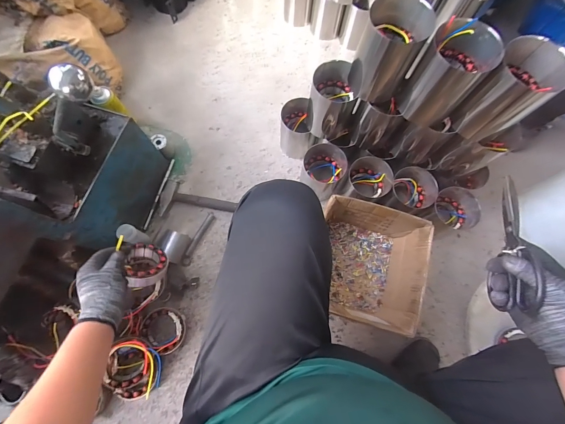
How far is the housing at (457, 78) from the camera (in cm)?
57.7
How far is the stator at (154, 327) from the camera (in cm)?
76.0
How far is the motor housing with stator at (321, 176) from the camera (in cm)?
85.9
